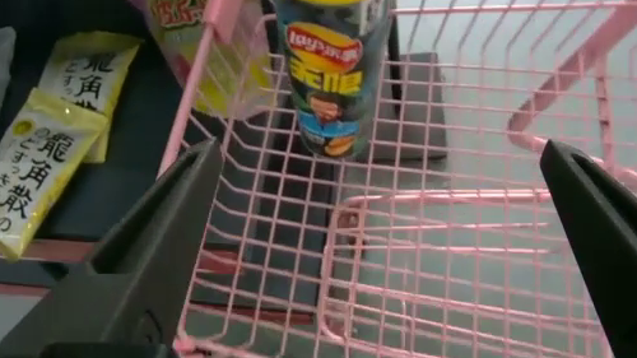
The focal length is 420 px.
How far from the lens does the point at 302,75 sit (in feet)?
0.891

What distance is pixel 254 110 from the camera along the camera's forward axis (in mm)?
509

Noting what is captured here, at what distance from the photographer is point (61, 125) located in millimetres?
556

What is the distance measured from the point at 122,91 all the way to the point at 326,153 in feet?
1.168

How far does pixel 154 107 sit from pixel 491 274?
2.400 ft

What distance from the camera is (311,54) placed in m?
0.245

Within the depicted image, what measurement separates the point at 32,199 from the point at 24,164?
52 millimetres

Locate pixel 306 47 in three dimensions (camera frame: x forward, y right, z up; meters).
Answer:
(0.240, -0.006, 0.076)

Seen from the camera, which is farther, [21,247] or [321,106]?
[21,247]

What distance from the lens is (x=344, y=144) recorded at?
13.93 inches

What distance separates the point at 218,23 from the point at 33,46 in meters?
0.486

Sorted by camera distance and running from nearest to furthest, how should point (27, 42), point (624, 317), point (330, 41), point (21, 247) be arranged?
point (624, 317), point (330, 41), point (21, 247), point (27, 42)

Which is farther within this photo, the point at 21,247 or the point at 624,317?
the point at 21,247

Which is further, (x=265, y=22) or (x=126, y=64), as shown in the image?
(x=126, y=64)

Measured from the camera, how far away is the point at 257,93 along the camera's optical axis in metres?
0.487

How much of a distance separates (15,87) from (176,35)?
0.332 m

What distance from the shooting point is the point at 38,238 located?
0.527 metres

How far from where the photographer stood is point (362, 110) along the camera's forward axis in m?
0.309

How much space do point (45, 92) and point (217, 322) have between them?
0.578m

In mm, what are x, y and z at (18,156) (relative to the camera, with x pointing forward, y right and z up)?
(545, -370, 29)

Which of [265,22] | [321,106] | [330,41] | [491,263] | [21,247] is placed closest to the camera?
[330,41]

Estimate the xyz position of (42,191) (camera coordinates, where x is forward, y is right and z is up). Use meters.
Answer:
(0.519, -0.325, -0.015)

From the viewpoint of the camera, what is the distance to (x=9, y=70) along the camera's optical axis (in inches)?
25.04
